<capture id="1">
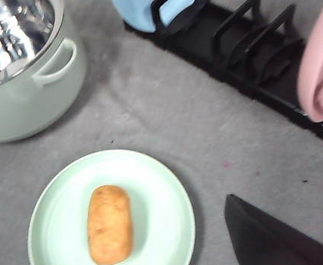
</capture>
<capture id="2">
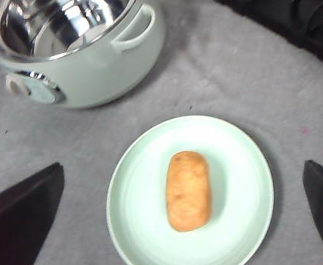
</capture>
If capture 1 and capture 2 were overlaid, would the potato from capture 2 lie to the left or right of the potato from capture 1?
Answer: Right
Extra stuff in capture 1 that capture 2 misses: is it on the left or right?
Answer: Right
